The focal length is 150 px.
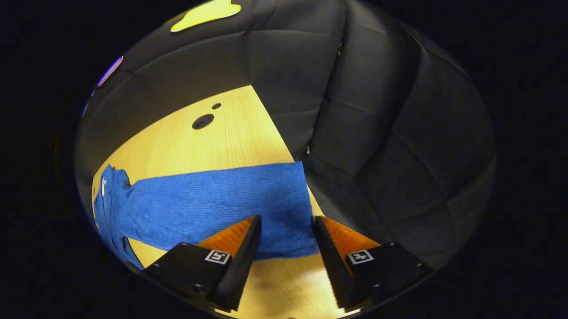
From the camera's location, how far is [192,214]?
0.471 ft

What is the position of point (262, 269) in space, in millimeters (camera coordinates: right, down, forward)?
(-25, 132, 112)

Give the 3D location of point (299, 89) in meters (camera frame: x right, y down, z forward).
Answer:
(0.049, -0.277, 0.408)

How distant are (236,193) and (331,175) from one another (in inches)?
24.45

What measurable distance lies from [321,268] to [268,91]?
18.93 inches

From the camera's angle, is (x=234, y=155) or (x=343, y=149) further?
(x=343, y=149)

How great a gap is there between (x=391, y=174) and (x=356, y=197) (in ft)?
0.853

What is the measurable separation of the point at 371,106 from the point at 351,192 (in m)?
0.479

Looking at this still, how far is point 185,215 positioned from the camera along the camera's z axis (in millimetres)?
141

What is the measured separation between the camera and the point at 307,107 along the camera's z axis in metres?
0.488

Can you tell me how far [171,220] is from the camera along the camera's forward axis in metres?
0.133

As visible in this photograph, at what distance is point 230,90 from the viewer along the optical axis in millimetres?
349

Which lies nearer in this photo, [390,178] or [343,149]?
[390,178]

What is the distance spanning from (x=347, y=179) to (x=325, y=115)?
37.4cm

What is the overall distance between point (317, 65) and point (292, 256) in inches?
20.49

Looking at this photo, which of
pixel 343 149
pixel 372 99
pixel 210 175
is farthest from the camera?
pixel 343 149

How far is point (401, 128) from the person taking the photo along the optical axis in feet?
1.042

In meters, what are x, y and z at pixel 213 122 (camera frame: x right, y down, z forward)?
(-0.147, -0.096, 0.257)

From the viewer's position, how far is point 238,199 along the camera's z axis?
6.22 inches

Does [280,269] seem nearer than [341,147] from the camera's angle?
Yes

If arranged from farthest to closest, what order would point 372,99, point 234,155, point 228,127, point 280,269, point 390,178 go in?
point 390,178
point 372,99
point 228,127
point 234,155
point 280,269

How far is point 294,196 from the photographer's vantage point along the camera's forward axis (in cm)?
16.1

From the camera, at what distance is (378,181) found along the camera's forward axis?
49.3 centimetres
